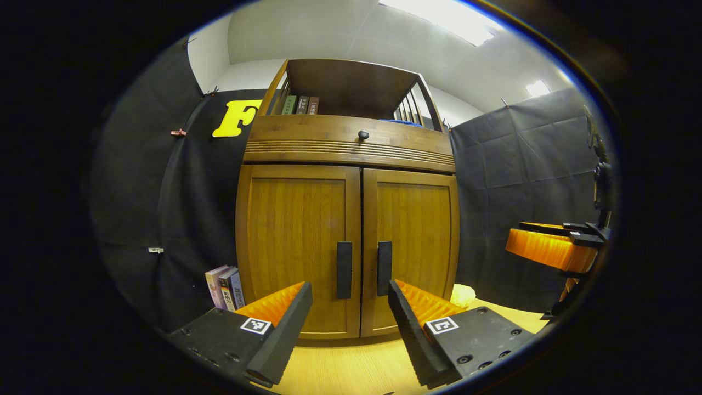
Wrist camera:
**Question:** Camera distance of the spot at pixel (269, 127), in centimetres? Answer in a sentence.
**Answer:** From the viewpoint of this photo, the spot at pixel (269, 127) is 38.0 cm away.

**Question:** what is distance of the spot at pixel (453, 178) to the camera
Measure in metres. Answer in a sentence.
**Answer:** From where the picture was taken, the spot at pixel (453, 178) is about 0.433 m away.

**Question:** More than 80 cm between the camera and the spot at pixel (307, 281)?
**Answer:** no

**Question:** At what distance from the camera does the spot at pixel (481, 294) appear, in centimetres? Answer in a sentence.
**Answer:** In camera coordinates, the spot at pixel (481, 294) has a depth of 76.9 cm.

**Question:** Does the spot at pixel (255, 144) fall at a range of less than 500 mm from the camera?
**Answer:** yes

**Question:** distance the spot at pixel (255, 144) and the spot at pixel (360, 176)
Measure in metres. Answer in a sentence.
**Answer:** In the real scene, the spot at pixel (255, 144) and the spot at pixel (360, 176) are separated by 0.272 m, point to point.

